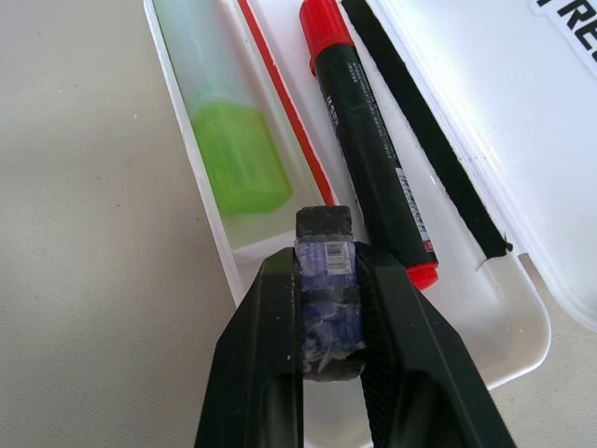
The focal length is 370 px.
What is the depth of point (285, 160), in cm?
12.2
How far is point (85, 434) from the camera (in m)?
0.099
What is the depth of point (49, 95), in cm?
13.0
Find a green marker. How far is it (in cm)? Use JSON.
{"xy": [234, 150], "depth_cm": 11.3}
